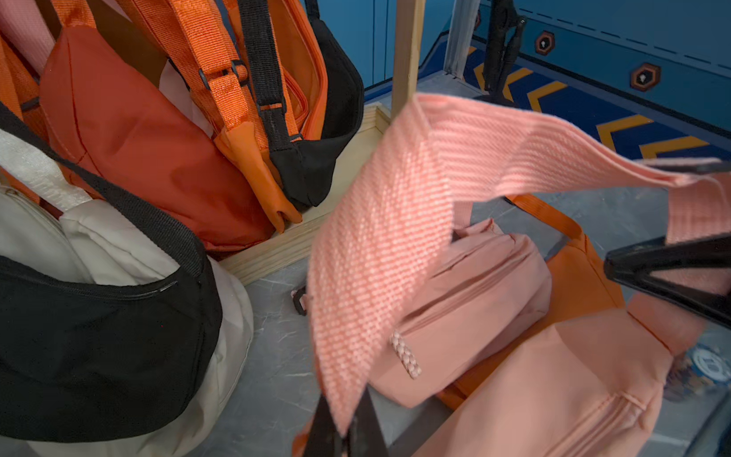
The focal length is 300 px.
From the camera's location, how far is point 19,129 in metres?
0.16

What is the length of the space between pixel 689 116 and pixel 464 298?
0.55 metres

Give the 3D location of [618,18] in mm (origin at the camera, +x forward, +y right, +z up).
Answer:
(561, 455, 356)

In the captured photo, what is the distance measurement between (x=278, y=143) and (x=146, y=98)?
0.12 m

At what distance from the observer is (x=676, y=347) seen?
0.21 meters

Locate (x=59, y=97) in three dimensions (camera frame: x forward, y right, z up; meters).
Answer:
(0.223, -0.247, 0.099)

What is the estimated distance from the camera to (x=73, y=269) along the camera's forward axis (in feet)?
0.94

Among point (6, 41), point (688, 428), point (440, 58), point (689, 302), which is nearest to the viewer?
point (689, 302)

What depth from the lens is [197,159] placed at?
31.5cm

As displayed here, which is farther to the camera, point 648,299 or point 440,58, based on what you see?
point 440,58

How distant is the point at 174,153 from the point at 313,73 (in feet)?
0.74

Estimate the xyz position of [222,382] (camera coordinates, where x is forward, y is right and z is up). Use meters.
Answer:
(0.265, -0.130, -0.130)

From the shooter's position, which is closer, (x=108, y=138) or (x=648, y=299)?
(x=648, y=299)

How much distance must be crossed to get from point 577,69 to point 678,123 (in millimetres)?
196

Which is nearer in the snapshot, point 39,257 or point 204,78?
point 204,78

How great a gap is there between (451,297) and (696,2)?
1.929 ft

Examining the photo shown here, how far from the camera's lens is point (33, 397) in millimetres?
231

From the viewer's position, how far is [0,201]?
241mm

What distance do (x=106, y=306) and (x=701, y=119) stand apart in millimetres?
873

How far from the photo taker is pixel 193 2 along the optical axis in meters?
0.22

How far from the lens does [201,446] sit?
0.31 metres

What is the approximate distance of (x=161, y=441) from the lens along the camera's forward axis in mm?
279

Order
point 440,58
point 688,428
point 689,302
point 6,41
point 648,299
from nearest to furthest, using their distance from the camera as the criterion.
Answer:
point 689,302
point 648,299
point 6,41
point 688,428
point 440,58
